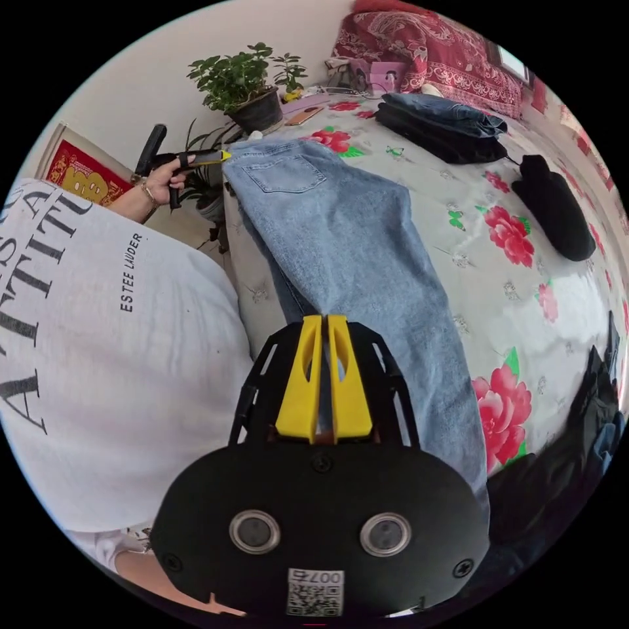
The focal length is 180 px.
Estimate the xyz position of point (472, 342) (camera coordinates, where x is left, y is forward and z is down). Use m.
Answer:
(-0.261, 0.231, 0.035)

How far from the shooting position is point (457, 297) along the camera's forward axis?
0.254 m

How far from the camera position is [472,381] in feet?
0.700

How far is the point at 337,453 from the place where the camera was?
48 mm

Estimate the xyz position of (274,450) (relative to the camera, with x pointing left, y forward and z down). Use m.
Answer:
(0.012, 0.049, 0.040)

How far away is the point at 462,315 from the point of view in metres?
0.246

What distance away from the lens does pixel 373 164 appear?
374mm

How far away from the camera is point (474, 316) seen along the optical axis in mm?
238

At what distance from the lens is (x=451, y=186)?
29.8 centimetres

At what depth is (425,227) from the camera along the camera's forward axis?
298mm

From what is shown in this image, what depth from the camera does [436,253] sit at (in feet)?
0.923

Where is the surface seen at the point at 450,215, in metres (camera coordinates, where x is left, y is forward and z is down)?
(-0.292, 0.286, -0.220)

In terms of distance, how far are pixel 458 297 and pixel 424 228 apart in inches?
5.98
